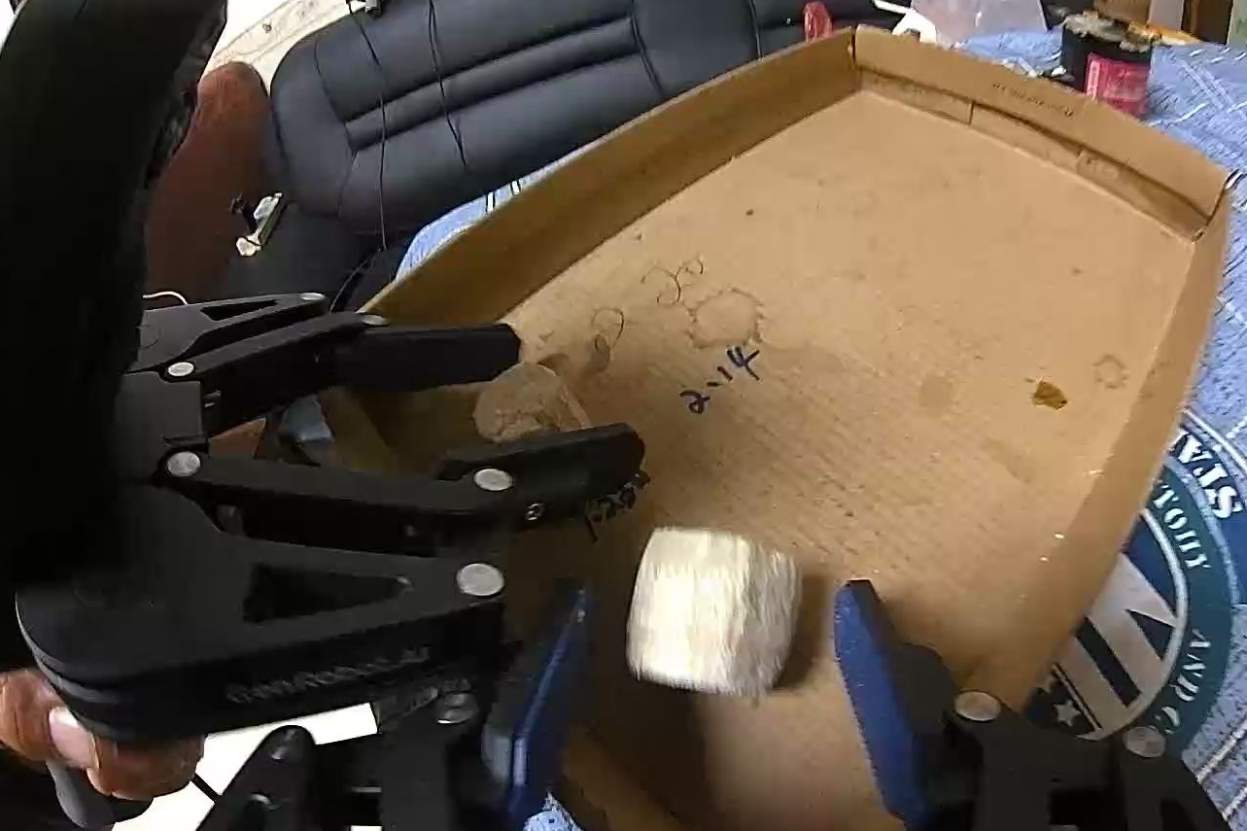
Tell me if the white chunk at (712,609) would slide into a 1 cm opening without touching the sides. no
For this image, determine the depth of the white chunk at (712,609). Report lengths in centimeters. 10.9 cm
